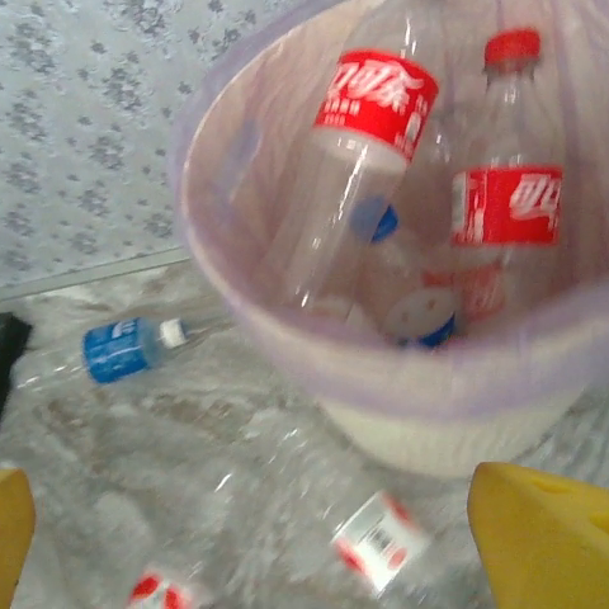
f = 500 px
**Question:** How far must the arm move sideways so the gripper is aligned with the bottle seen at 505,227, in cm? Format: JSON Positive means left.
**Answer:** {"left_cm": -15.3}

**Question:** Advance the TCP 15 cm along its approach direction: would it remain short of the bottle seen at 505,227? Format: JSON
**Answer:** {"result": true}

